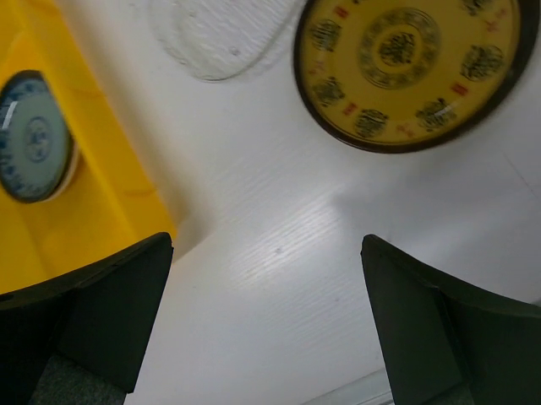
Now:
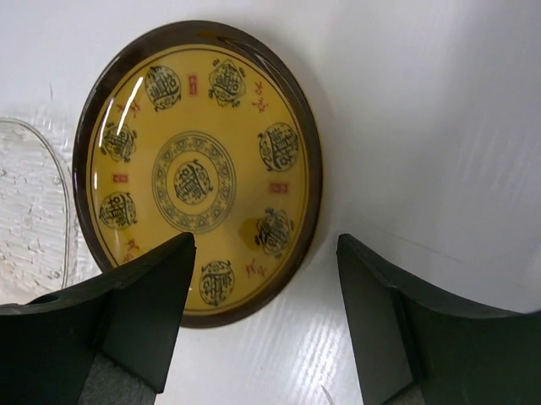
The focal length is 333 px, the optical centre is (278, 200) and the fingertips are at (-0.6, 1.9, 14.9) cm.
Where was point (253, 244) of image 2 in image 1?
[413, 114]
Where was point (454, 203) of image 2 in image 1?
out of view
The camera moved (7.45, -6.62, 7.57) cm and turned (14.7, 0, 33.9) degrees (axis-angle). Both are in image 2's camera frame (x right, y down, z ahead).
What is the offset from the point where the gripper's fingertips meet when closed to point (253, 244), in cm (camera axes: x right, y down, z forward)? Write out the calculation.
Match in image 1: (413, 114)
Lens distortion: small
Without the rotation = (413, 114) rotated by (-14.7, 0, -33.9) degrees = (362, 140)
Shift in x = 362 - 253 = 109 px
Pixels from centre = 362 - 278 = 84 px
Depth = (focal length × move right - pixels from centre × move ahead) / shift = (333 × 7.45 - 84 × 7.57) / 109 = (2480.85 - 635.88) / 109 = 1844.97 / 109 = 16.9 cm
Right of the camera = (x - centre x) × depth / focal length = (253 - 278) × 16.9 / 333 = -1.3 cm
Down from the camera = (y - centre y) × depth / focal length = (244 - 200) × 16.9 / 333 = 2.2 cm
Offset = (right, down, depth) - fingertips = (-1.3, 2.2, 16.9) - (-0.6, 1.9, 14.9) = (-0.7, 0.3, 2.0) cm
Is that point where the fingertips would close? maybe
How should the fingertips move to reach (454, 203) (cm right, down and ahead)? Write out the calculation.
Match in image 1: out of view, so can't triangulate
Depth ≈ 13.3 cm
Right of the camera = (x - centre x) × depth / focal length = (454 - 278) × 13.3 / 333 = 7.0 cm
Down from the camera = (y - centre y) × depth / focal length = (203 - 200) × 13.3 / 333 = 0.1 cm
Offset = (right, down, depth) - fingertips = (7.0, 0.1, 13.3) - (-0.6, 1.9, 14.9) = (7.6, -1.8, -1.6) cm
Is that point where the fingertips would close? no
